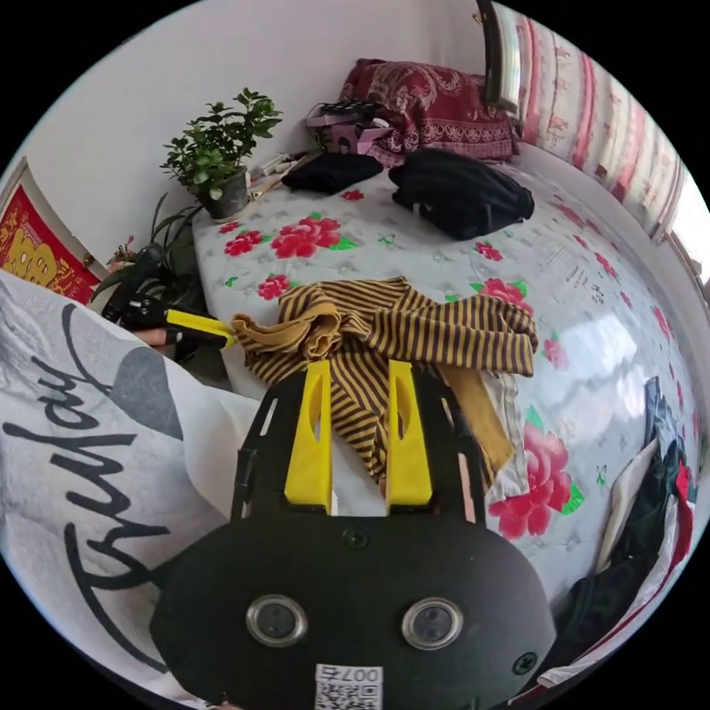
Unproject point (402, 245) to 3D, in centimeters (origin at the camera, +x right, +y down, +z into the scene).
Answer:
(14.2, -32.6, 60.5)

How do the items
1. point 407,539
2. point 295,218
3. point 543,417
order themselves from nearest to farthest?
1. point 407,539
2. point 543,417
3. point 295,218

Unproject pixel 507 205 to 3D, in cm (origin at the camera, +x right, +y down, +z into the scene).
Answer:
(43.0, -42.6, 44.6)

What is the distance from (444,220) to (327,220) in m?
0.392

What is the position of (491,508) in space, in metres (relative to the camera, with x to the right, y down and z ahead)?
(0.254, 0.275, 0.293)

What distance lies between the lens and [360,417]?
35.6 cm

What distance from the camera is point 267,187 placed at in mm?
867

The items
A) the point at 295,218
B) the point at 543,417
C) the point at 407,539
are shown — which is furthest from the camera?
the point at 295,218

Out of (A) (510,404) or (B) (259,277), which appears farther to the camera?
(B) (259,277)

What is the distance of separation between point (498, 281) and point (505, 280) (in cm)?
3.1

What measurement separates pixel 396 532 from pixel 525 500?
469 mm

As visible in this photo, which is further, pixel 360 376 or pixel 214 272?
pixel 214 272

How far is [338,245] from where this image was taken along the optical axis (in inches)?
24.27

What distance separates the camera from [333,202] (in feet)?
2.468

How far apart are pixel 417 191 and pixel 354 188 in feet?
1.240

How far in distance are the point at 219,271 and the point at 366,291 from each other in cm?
50.8

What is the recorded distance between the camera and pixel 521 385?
15.49 inches

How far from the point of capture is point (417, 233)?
634 millimetres

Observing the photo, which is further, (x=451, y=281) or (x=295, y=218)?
(x=295, y=218)

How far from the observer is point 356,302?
0.474 metres

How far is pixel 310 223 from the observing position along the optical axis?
68.7 centimetres

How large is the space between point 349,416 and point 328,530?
0.321 meters

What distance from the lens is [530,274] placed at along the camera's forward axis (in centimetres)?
55.1
